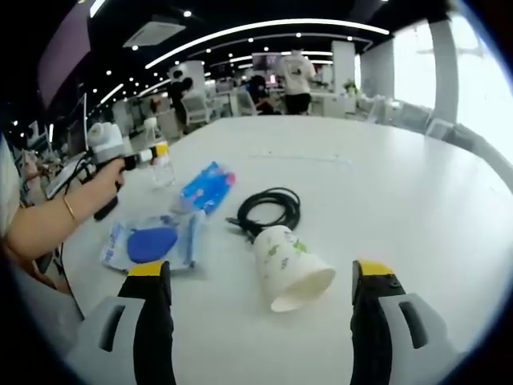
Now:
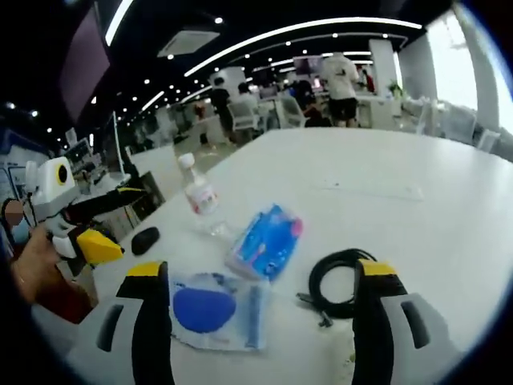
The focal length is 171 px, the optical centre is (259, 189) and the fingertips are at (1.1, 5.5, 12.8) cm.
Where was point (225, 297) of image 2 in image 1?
[169, 230]
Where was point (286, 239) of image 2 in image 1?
[221, 187]
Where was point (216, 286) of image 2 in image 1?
[162, 224]
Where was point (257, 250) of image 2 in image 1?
[196, 193]
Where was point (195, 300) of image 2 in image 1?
[145, 237]
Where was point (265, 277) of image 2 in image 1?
[202, 210]
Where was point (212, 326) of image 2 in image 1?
[157, 255]
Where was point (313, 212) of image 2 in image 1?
[247, 171]
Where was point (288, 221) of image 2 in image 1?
[223, 175]
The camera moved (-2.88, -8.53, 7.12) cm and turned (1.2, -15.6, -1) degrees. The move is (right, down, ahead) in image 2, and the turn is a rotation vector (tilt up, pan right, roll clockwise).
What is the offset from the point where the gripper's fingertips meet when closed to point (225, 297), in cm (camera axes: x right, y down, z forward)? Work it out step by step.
Match in image 1: (169, 230)
Lens distortion: too large to triangulate
Estimated depth ≈ 20.6 cm
Right of the camera ≈ -4.9 cm
Down from the camera ≈ 15.7 cm
Offset = (right, down, depth) - fingertips = (-4.9, 15.7, 20.6) - (1.1, 5.5, 12.8) = (-6.0, 10.2, 7.8) cm
Between the fingers? no
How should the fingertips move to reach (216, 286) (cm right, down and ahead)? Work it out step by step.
Match in image 1: (162, 224)
Lens distortion: too large to triangulate
Estimated depth ≈ 23.0 cm
Right of the camera ≈ -6.8 cm
Down from the camera ≈ 15.3 cm
Offset = (right, down, depth) - fingertips = (-6.8, 15.3, 23.0) - (1.1, 5.5, 12.8) = (-7.9, 9.8, 10.2) cm
Between the fingers? no
